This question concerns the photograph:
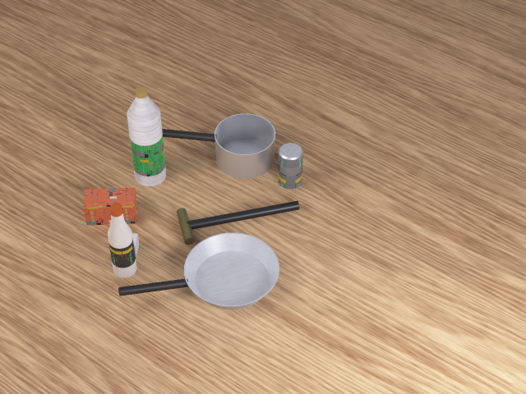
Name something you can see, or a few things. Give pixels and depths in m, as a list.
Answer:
- can (290, 166): 2.683 m
- pot (238, 144): 2.870 m

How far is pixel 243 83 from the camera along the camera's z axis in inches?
120.65

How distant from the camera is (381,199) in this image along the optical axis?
107.42 inches

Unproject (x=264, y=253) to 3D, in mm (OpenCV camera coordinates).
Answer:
(3, 145, 2562)

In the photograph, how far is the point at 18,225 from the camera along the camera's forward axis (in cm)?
265.8

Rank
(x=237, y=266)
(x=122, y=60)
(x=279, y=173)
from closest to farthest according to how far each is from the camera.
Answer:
1. (x=237, y=266)
2. (x=279, y=173)
3. (x=122, y=60)

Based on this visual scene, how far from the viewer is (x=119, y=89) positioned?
304.0 cm

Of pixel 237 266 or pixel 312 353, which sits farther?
pixel 237 266

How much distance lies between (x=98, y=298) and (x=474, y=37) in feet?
5.02

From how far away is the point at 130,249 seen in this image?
247.2cm

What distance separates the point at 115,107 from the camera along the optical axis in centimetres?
298.3

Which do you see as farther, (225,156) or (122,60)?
(122,60)

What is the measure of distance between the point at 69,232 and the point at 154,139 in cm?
33.6

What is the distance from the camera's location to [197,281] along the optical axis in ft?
8.28

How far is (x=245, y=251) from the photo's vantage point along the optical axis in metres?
2.59

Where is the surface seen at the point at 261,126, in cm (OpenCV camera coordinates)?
(-0.4, -20.0, 283.8)

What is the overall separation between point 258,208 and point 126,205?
352 millimetres

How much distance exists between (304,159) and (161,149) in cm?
41.8
